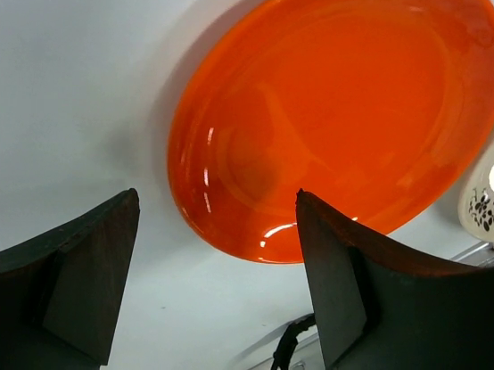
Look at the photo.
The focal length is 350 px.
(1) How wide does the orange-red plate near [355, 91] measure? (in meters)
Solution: 0.144 m.
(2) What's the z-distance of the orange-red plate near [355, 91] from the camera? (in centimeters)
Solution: 15.0 cm.
